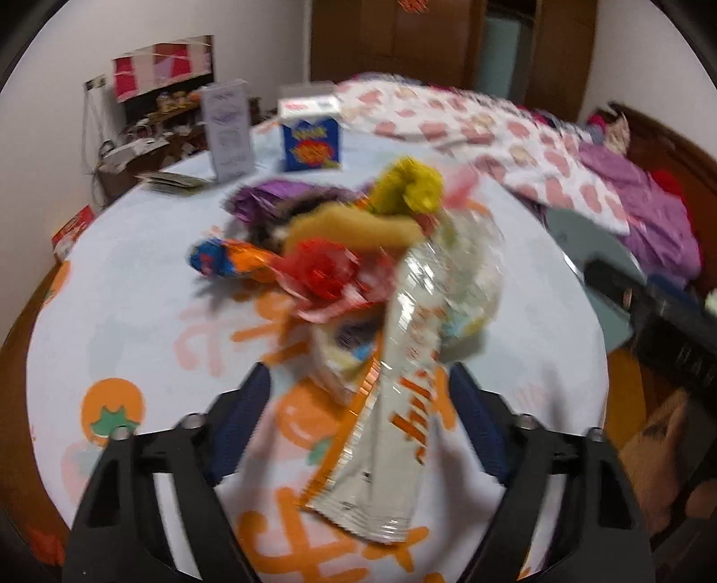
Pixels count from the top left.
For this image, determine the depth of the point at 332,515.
Approx. 90 mm.
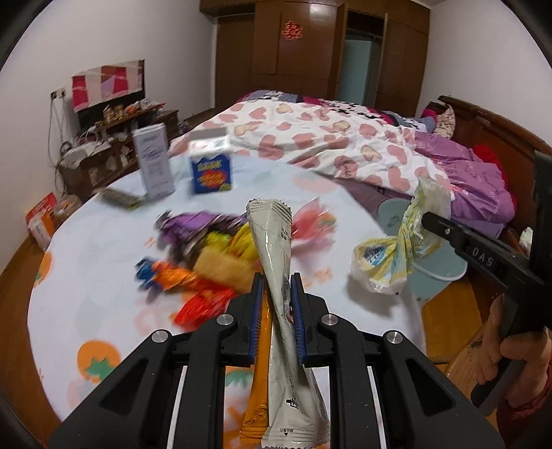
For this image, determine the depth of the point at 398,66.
Approx. 2099 mm.
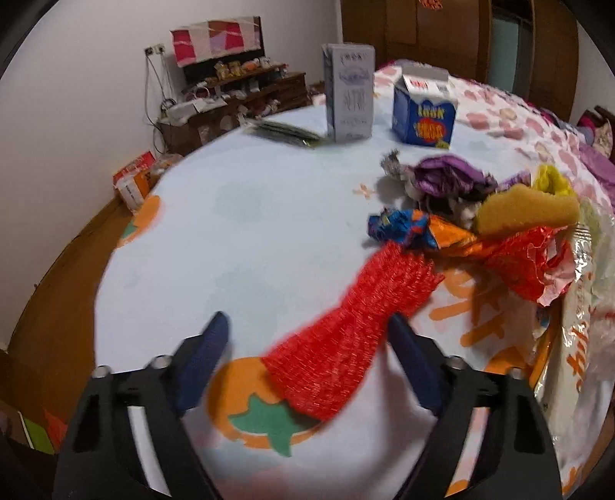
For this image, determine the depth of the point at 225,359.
Approx. 119 mm.
